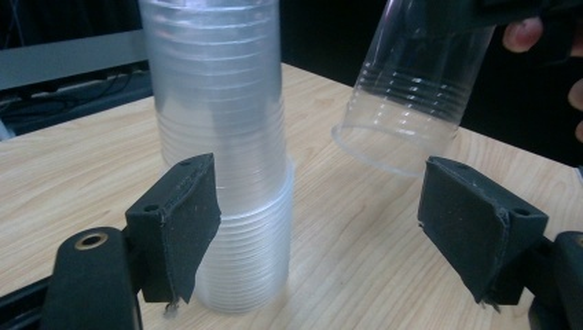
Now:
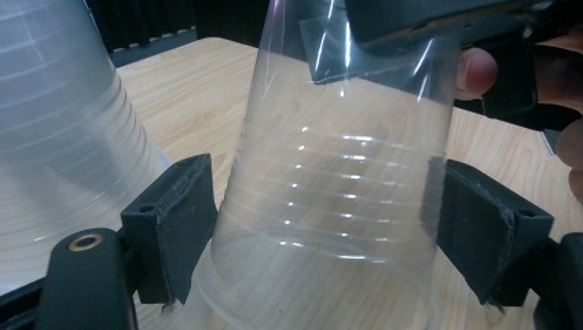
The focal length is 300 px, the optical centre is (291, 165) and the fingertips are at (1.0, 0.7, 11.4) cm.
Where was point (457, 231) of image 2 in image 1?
[497, 210]
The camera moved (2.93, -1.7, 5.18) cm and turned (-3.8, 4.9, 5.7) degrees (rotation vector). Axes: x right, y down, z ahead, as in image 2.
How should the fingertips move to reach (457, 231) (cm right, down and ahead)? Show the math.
In image 1: (497, 210)
Lens distortion: small
With the camera's turn undone = (497, 210) rotated by (3.8, -4.9, -5.7) degrees = (463, 170)
Shift in y = 170 − 231 = -61 px
Pixels from centre = 170 − 165 = 5 px
Depth = (focal length × move down − pixels from centre × move ahead) ÷ shift = (300 × (-1.7) − 5 × 5.18) ÷ (-61) = (-510 − 25.9) ÷ (-61) = -535.9 ÷ (-61) = 8.8 cm
Right of the camera = (x − centre x) × depth ÷ focal length = (457 − 291) × 8.8 ÷ 300 = 4.9 cm
Down from the camera = (y − centre y) × depth ÷ focal length = (231 − 165) × 8.8 ÷ 300 = 1.9 cm
Offset = (right, down, depth) − fingertips = (4.9, 1.9, 8.8) − (1.0, 0.7, 11.4) = (3.9, 1.2, -2.6) cm
Between the fingers? maybe
